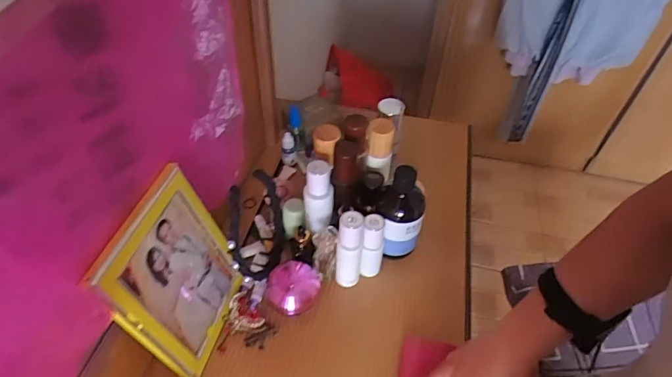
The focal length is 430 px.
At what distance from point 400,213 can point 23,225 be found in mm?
425

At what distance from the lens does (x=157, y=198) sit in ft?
1.59

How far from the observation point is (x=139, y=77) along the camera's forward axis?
49.1 cm

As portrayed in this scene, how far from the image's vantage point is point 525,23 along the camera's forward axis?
3.789 feet

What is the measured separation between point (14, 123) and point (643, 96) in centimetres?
156.8

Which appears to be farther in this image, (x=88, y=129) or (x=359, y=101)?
(x=359, y=101)

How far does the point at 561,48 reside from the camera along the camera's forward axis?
121.9 centimetres

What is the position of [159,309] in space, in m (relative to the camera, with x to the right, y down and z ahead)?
(-0.197, 0.135, 0.481)

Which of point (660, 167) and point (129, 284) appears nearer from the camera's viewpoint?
point (129, 284)

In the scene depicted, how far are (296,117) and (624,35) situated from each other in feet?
3.26

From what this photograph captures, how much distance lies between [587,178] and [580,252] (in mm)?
1381

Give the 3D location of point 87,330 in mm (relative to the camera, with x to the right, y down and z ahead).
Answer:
(-224, 128, 388)

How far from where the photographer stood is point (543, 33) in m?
1.19

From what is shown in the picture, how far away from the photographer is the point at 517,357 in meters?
0.44

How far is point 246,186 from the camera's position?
0.80m

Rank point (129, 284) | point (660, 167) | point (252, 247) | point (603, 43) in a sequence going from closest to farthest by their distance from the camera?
1. point (129, 284)
2. point (252, 247)
3. point (603, 43)
4. point (660, 167)

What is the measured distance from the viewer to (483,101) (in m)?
1.43

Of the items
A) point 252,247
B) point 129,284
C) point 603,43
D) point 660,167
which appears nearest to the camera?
point 129,284

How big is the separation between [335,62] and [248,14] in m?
1.03

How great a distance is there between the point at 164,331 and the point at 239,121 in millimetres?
263

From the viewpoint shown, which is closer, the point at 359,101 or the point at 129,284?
the point at 129,284

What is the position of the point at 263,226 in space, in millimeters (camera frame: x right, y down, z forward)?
(-115, 60, 682)

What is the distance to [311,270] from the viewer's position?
2.026 ft
